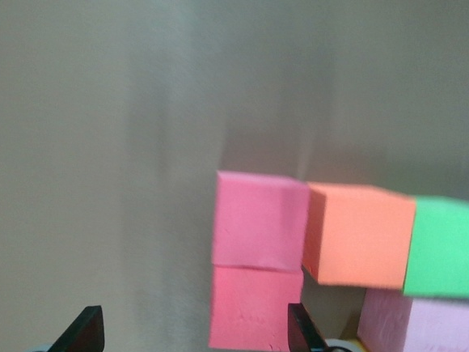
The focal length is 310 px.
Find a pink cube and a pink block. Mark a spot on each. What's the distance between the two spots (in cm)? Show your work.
Pink cube: at (430, 331), depth ≈ 21.5 cm
Pink block: at (251, 299), depth ≈ 20.7 cm
Gap in the image plane ≈ 12.9 cm
Depth gap = 21.5 - 20.7 = 0.8 cm
Total distance = √(gap in the image plane² + depth gap²) = √(12.9² + 0.8²) = 12.9 cm
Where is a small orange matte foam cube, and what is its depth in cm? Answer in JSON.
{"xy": [358, 232], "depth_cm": 19.9}
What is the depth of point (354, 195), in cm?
21.2
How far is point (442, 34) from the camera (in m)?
0.242
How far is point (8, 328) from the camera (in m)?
0.276
